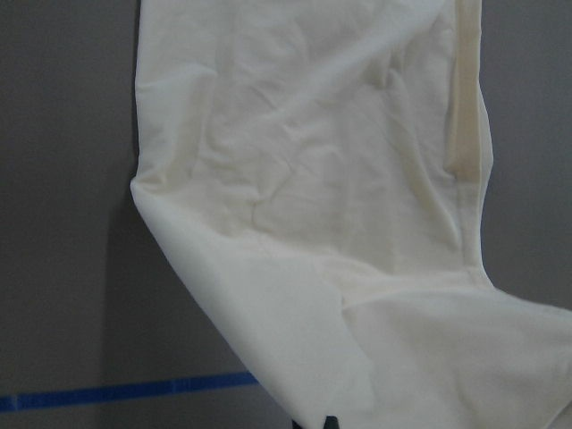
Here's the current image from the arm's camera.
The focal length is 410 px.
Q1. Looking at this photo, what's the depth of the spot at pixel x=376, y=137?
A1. 35.0 cm or so.

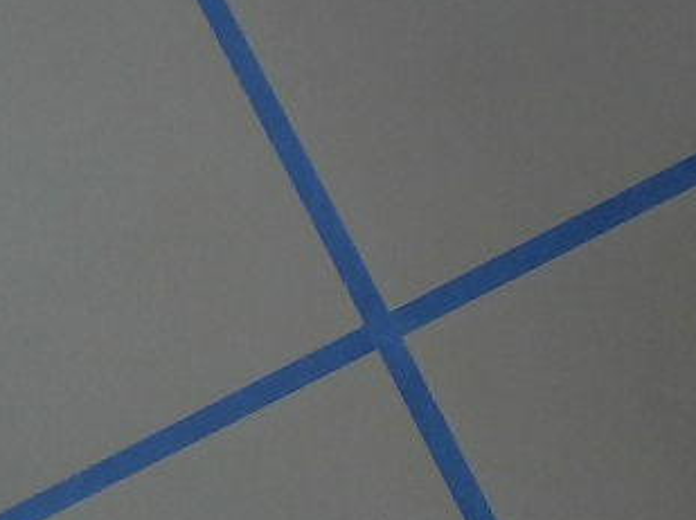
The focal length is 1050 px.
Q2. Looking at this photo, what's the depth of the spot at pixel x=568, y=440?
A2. 37.5 cm or so.

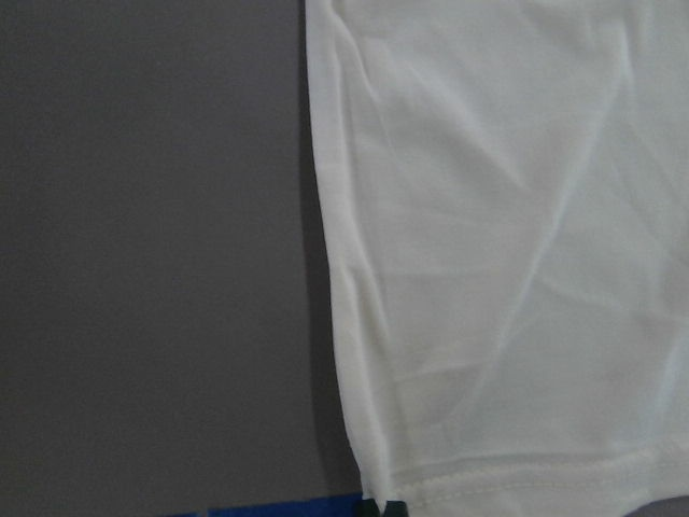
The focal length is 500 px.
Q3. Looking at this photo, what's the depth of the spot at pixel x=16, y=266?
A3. 15.8 cm or so.

